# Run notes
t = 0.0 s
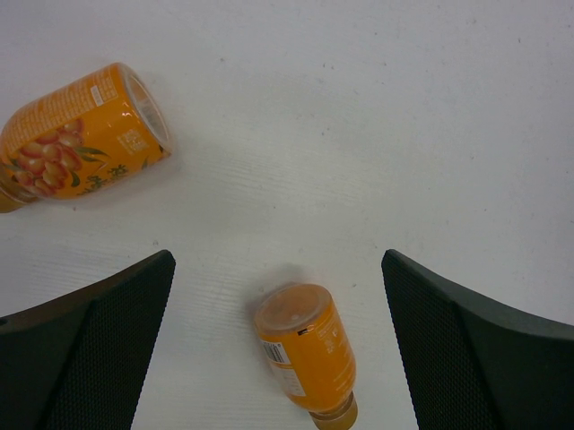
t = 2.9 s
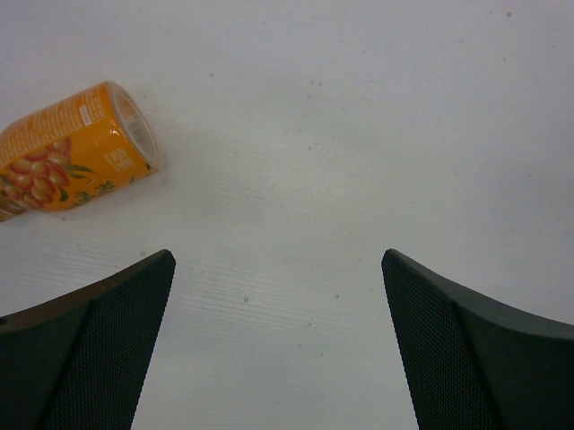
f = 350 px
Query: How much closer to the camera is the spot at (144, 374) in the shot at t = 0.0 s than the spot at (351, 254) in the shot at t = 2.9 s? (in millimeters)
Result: 202 millimeters
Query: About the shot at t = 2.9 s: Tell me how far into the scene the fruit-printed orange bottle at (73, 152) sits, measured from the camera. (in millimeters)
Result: ~197 millimeters
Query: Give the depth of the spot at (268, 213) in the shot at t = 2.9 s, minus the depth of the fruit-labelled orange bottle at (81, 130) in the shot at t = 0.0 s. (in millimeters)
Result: 111 millimeters
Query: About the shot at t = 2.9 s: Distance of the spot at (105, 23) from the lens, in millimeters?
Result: ~257 millimeters
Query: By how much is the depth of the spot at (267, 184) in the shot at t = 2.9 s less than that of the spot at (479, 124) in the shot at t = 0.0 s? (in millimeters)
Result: 49 millimeters
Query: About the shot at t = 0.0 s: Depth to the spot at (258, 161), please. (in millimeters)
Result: ~286 millimeters
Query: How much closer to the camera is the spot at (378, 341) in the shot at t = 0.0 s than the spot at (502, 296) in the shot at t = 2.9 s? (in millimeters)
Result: 60 millimeters
